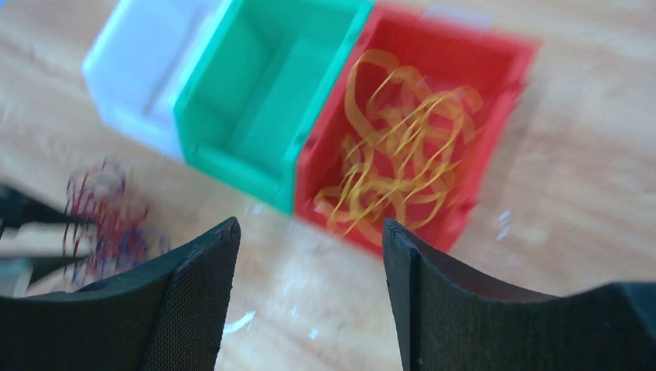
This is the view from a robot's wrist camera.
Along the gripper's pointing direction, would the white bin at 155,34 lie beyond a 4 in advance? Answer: yes
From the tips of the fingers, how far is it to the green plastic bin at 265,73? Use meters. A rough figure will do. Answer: 0.25 m
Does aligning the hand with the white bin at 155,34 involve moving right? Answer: no
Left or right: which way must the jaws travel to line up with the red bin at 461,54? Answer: right
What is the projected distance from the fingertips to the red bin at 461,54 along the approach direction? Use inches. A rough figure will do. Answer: 6 in
